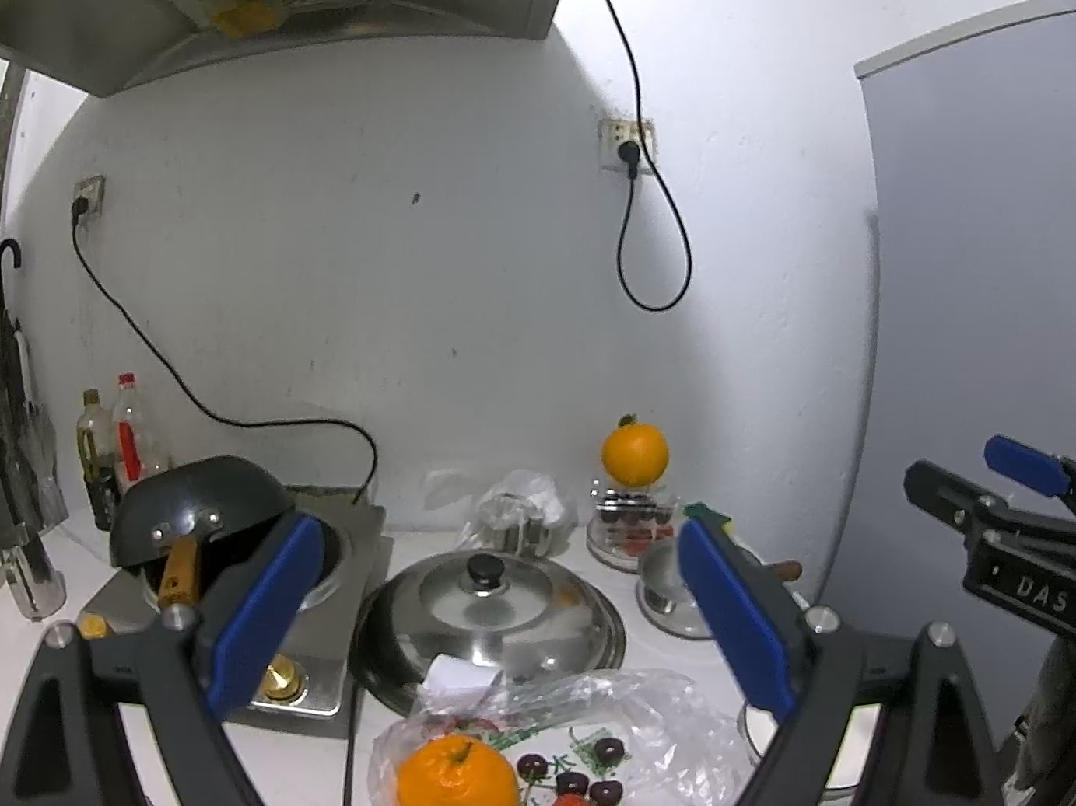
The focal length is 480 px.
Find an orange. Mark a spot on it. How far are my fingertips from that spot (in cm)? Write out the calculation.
Where the fingertips would meet: pixel (495, 514), depth ≈ 13.1 cm
Orange: pixel (635, 451), depth ≈ 61.4 cm
Forward = object depth - fingertip depth = 61.4 - 13.1 = 48.3 cm
Right of the fingertips ≈ 18.5 cm
Down from the fingertips ≈ 4.6 cm
Straight-line distance = sqrt(forward^2 + right^2 + down^2) = sqrt(48.3^2 + 18.5^2 + 4.6^2) = 51.9 cm
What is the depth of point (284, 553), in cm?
9.2
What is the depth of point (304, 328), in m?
0.702
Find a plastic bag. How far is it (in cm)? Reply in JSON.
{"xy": [686, 766], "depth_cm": 28.3}
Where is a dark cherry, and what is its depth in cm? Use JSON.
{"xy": [604, 791], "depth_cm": 27.3}
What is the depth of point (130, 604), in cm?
37.1
